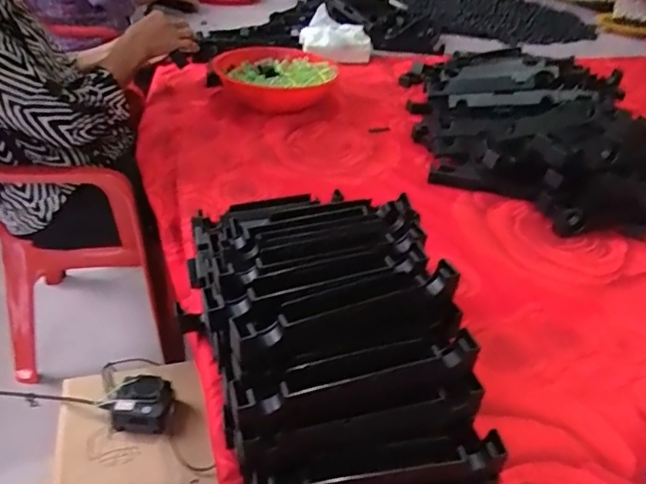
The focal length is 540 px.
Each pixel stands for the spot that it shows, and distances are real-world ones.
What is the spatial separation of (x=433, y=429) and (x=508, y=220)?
0.49 metres

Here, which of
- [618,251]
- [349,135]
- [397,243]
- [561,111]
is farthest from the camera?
[349,135]

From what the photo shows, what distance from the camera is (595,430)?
1.705 feet

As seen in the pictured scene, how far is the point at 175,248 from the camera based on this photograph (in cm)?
86.4

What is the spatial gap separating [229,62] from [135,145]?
297mm

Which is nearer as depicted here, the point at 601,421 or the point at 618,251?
the point at 601,421

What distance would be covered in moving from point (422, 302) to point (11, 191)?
2.439 ft

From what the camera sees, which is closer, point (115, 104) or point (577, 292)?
point (577, 292)

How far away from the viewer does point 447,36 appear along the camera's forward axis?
79.90 inches

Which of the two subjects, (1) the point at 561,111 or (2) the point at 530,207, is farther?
(1) the point at 561,111

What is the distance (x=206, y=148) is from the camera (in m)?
0.98

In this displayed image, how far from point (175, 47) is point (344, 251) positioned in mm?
850

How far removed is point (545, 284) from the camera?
720mm

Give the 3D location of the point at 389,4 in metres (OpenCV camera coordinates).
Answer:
(0.256, -0.910, 2.059)

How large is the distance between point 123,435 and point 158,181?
0.43 meters

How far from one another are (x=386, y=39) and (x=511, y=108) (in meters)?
0.92

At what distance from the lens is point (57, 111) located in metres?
0.84

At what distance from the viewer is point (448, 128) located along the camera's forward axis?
1.01m

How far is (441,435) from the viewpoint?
445 millimetres

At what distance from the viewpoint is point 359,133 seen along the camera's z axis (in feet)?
3.54

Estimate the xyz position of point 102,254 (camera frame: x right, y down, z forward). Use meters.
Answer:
(-0.409, 0.023, 0.997)

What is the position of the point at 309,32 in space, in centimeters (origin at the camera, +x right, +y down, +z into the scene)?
(-3.8, -60.6, 155.9)

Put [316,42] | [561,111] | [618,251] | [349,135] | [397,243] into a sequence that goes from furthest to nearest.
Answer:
[316,42]
[349,135]
[561,111]
[618,251]
[397,243]
